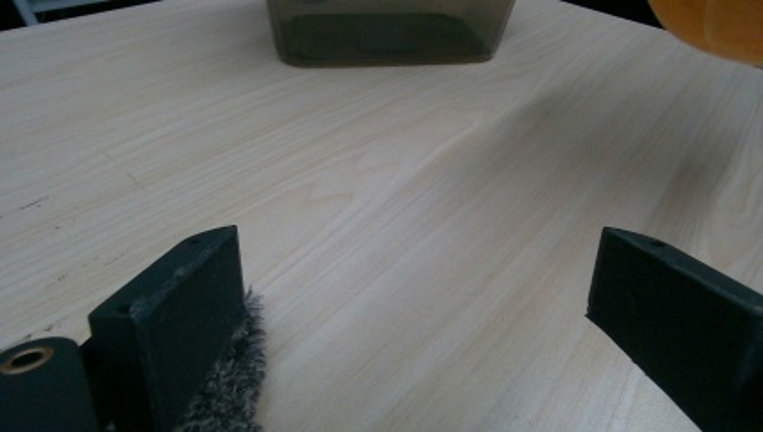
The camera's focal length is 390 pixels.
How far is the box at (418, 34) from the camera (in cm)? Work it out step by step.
True size: about 19.1 cm
Endpoints: (272, 34), (502, 34)
Size in pixels = 502 - 272 = 230 px
Distance = focal length * true size / size in pixels = 390 * 19.1 / 230 = 32.4 cm
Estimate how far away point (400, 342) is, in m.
0.16
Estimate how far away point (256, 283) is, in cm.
17.3
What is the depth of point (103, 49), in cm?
32.7
